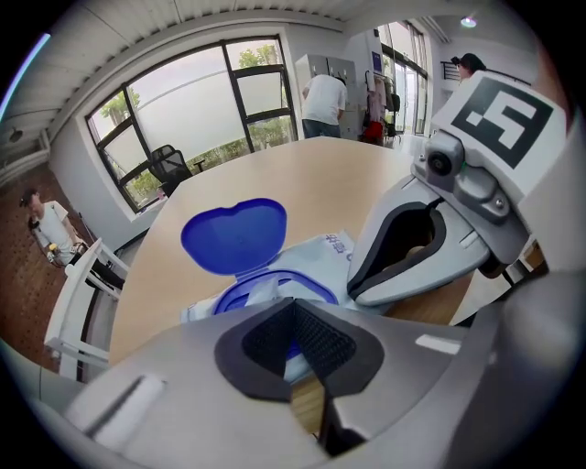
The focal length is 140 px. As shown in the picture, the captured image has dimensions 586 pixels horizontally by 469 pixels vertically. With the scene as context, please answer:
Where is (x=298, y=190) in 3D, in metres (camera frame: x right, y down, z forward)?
(0.019, -0.100, 0.331)

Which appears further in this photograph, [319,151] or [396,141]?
[396,141]

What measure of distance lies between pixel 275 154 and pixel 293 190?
0.437 m

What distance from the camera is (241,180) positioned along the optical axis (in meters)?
0.456

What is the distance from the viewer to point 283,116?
7.902 feet

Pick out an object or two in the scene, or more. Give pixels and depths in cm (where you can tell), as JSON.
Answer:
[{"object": "office chair", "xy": [171, 166], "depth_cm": 154.9}, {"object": "white wet wipe", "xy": [261, 289]}]

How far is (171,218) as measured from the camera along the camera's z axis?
1.207 ft

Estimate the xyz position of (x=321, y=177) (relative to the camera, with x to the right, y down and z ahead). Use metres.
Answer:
(0.087, -0.154, 0.370)

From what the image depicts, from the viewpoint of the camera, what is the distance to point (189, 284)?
0.614 feet

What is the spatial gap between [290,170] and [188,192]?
1.481 feet

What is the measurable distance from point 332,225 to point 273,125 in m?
3.174

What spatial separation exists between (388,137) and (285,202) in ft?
14.682

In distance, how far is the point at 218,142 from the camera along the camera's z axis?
2248mm

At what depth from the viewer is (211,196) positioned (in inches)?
16.30

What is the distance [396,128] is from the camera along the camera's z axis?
144.43 inches

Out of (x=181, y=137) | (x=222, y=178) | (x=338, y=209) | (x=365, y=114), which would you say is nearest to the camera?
(x=338, y=209)

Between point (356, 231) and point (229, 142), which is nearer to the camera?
point (356, 231)

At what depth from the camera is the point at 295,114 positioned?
237.5cm
